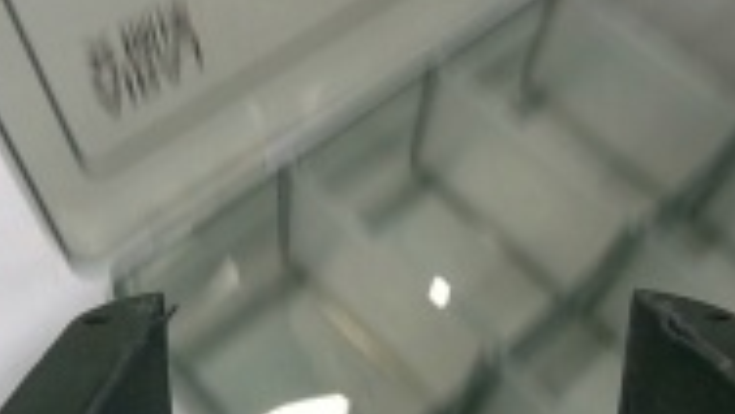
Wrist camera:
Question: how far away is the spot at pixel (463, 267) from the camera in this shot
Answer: about 228 mm

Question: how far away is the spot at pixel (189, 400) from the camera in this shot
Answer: about 199 mm

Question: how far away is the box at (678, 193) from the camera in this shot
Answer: about 200 mm

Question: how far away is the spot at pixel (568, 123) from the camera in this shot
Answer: about 258 mm

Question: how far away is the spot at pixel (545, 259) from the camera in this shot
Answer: about 223 mm

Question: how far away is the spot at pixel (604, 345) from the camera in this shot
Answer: about 217 mm

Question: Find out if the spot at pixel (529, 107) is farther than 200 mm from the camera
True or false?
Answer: true

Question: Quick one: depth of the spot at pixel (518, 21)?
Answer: about 239 mm

